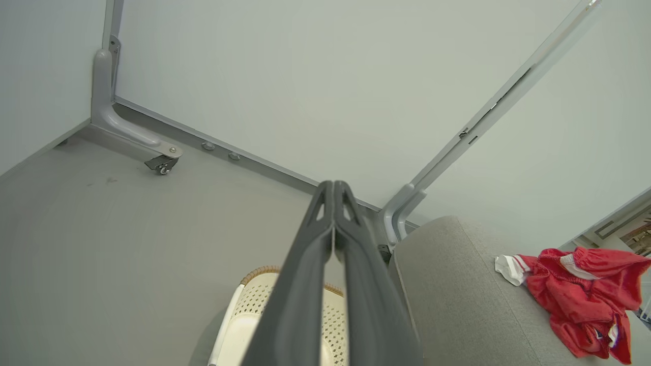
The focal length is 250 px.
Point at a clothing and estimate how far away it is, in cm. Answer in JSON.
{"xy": [584, 280], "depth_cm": 43.8}
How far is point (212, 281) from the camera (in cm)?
53.8
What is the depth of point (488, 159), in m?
0.874
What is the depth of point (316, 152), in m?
0.815
